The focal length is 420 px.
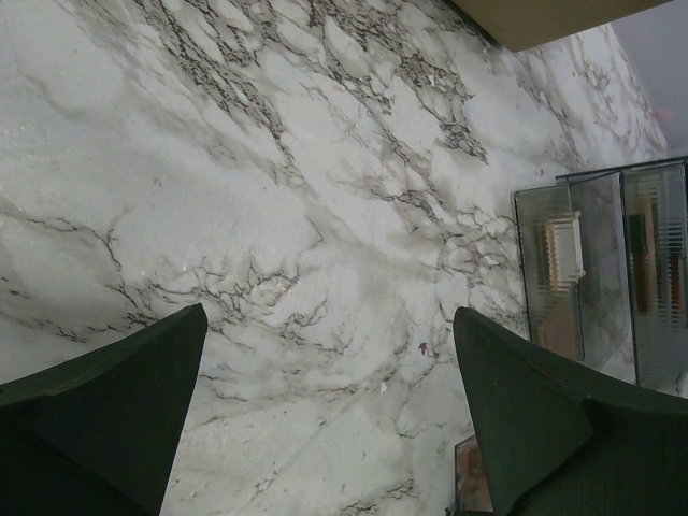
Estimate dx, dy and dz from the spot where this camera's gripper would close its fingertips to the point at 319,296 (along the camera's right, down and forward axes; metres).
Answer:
(-0.009, 0.000, 0.093)

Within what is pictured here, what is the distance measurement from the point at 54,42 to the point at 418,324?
0.250m

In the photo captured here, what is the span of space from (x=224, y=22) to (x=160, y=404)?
181 mm

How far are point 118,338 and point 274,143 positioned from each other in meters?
0.121

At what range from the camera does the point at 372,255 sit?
270 mm

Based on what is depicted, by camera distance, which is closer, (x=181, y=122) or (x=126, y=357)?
(x=126, y=357)

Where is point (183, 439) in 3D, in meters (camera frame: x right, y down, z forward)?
(-0.075, 0.081, 0.191)

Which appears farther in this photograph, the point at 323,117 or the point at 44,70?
the point at 323,117

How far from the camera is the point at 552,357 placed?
0.095 m

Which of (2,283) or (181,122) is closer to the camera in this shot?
(2,283)

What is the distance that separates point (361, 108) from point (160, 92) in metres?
0.123

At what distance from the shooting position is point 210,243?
7.87 inches

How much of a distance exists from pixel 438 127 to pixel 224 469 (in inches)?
10.40

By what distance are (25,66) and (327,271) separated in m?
0.161

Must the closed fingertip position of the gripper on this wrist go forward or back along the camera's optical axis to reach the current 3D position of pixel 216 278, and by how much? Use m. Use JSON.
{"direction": "forward", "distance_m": 0.053}

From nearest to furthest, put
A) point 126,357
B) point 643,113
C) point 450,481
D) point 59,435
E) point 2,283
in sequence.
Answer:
point 59,435 → point 126,357 → point 2,283 → point 450,481 → point 643,113

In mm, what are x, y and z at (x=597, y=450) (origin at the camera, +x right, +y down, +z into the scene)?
(39, 29, 65)

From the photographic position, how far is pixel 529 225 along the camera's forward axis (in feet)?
1.256

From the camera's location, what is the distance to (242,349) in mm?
211

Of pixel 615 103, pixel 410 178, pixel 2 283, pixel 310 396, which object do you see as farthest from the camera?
pixel 615 103

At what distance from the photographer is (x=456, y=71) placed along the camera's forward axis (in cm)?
33.1

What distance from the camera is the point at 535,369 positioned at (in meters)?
0.088

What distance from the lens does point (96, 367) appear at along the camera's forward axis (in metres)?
0.090

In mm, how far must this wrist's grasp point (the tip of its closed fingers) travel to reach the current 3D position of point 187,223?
88

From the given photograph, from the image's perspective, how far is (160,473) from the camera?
114mm

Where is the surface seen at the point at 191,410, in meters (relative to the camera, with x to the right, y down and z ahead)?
(-0.072, 0.068, 0.194)

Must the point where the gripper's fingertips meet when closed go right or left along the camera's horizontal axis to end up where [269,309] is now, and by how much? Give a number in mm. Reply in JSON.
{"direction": "left", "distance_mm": 34}
